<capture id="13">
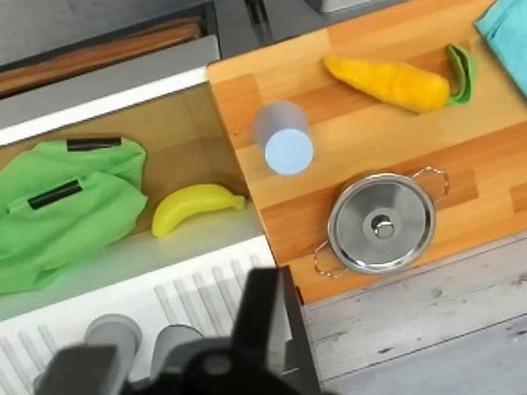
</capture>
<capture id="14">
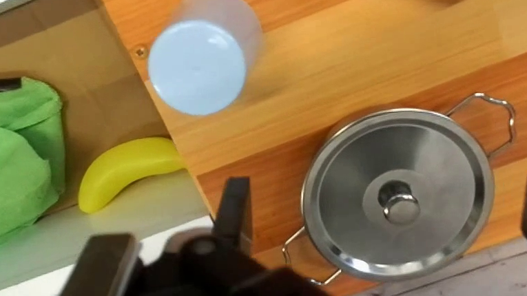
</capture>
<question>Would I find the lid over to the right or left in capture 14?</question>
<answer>Right.</answer>
